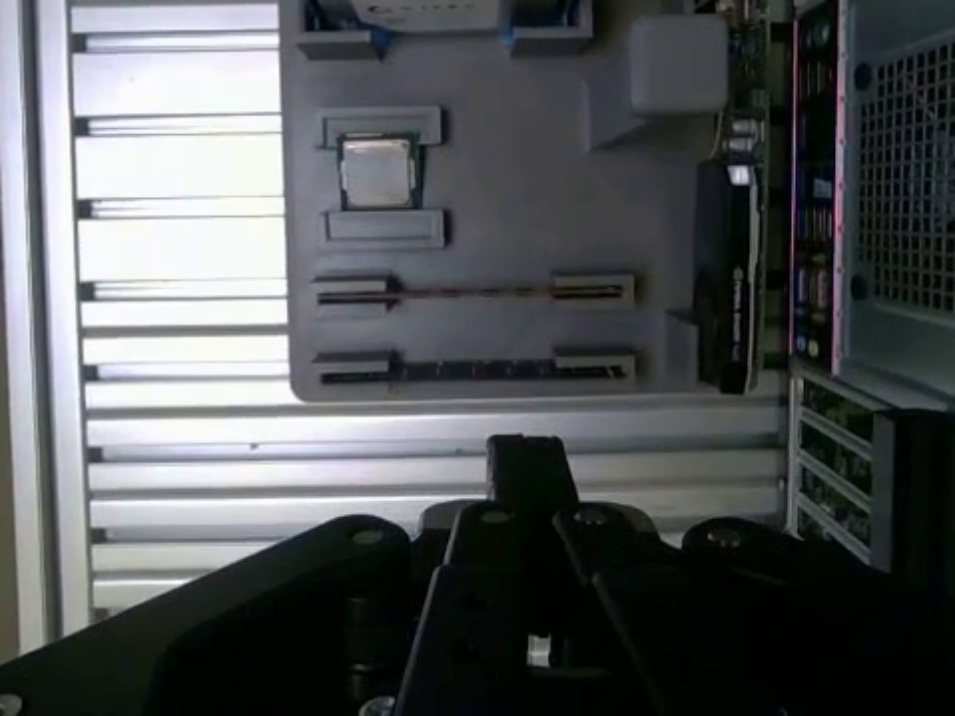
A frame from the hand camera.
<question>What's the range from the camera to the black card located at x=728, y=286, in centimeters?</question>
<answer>~30.1 centimeters</answer>
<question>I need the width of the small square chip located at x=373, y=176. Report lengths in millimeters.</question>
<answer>~35 millimeters</answer>
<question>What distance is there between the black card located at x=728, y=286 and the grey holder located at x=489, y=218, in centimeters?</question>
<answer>~11.5 centimeters</answer>
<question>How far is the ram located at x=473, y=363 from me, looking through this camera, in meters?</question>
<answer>~0.369 meters</answer>
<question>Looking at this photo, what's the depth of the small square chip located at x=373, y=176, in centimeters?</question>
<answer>~35.8 centimeters</answer>
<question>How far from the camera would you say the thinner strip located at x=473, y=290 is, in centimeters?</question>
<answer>~36.6 centimeters</answer>
